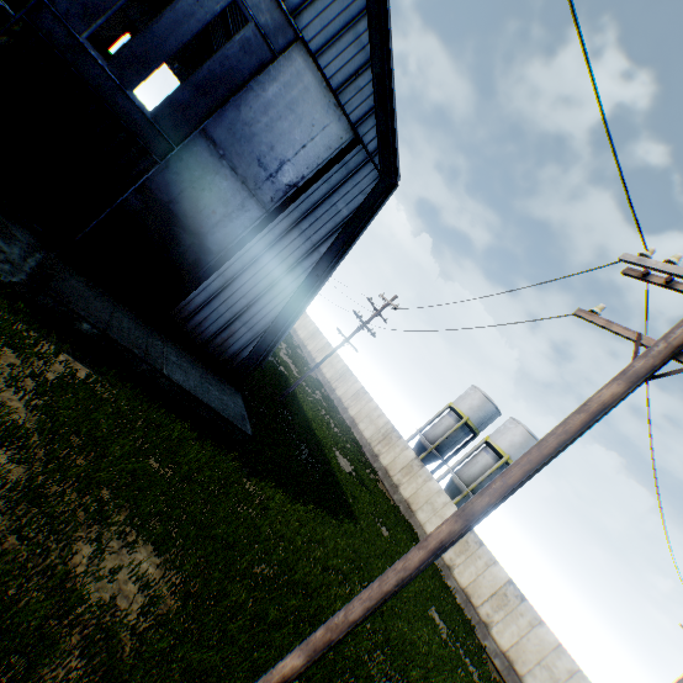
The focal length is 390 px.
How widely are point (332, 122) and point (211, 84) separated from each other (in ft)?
14.1

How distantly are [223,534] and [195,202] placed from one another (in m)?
10.8

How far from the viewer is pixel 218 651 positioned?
24.2 feet

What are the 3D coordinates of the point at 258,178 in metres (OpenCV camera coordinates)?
(-3.05, -5.97, 14.31)

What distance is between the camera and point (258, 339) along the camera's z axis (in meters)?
17.2

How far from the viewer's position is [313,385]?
3946cm

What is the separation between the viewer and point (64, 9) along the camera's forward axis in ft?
34.5

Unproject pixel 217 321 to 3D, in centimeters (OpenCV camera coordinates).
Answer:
(-511, -85, 1613)

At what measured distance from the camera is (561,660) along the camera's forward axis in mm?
20905

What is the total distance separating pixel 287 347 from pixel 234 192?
31957 mm

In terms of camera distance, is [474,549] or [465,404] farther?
[465,404]

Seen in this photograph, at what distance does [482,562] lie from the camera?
25709 millimetres

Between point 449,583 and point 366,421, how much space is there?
626 inches

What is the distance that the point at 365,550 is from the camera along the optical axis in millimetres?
17366

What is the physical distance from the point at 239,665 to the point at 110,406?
6.47m

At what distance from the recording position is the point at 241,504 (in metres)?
12.2

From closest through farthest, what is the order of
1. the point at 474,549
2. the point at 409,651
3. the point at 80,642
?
the point at 80,642
the point at 409,651
the point at 474,549

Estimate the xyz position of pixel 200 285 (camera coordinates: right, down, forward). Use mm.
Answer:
(-5439, -2168, 15061)

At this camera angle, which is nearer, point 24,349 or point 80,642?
point 80,642

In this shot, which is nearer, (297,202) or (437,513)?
(297,202)

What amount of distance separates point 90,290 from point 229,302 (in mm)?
4916

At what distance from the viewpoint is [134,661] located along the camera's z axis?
19.2ft

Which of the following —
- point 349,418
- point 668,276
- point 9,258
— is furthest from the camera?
point 349,418
